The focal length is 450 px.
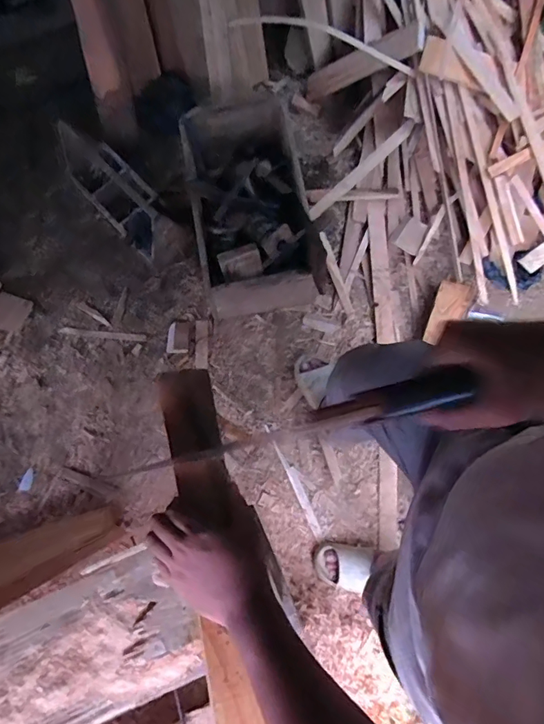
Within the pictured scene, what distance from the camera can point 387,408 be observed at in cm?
36.0

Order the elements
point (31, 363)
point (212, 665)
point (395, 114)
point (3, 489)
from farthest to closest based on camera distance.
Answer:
1. point (395, 114)
2. point (31, 363)
3. point (3, 489)
4. point (212, 665)

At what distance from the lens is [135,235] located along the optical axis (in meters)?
1.304

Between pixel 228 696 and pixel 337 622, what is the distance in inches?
29.79

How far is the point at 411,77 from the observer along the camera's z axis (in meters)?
1.400

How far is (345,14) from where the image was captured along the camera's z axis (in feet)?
5.318

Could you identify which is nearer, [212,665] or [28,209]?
[212,665]

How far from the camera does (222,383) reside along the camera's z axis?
1.326 m

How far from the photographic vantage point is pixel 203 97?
4.937 ft

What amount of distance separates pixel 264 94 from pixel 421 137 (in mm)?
611

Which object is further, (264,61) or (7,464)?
(264,61)

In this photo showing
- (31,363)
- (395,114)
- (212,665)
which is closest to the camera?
(212,665)

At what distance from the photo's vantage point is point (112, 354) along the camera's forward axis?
1.379m

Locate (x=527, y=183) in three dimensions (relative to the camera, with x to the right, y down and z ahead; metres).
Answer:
(0.763, -0.532, 1.333)

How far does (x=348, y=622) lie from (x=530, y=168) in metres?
1.377

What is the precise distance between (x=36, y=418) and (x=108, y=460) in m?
0.258

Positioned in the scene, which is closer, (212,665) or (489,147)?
(212,665)

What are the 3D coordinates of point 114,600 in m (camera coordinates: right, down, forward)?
(-0.190, 0.290, 0.541)

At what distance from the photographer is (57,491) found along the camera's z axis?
48.75 inches

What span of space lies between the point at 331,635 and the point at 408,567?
0.695 metres

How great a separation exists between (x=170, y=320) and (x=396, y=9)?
1.283 m

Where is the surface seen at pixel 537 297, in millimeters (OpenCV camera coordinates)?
(800, -195, 1347)

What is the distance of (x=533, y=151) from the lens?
131.4cm
